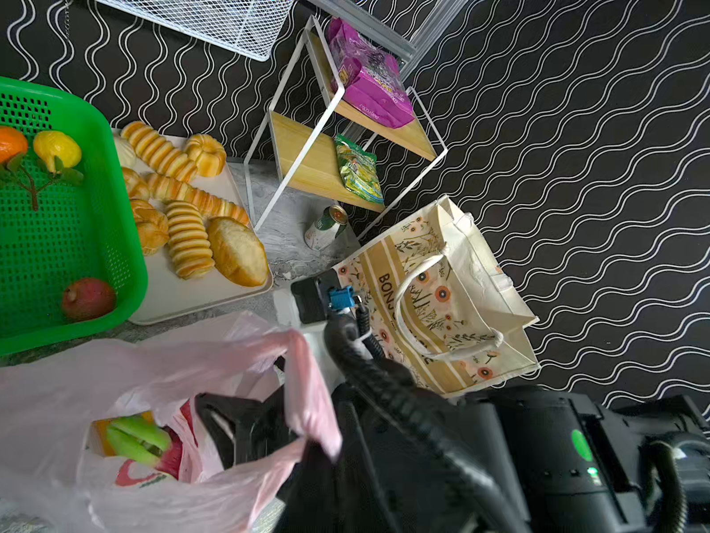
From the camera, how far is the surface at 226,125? 668 millimeters
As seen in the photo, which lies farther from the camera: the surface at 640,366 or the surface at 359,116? the surface at 640,366
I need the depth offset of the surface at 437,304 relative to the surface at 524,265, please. -95 millimeters
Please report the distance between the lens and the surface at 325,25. 529 millimeters
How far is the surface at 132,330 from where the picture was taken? 435 millimeters
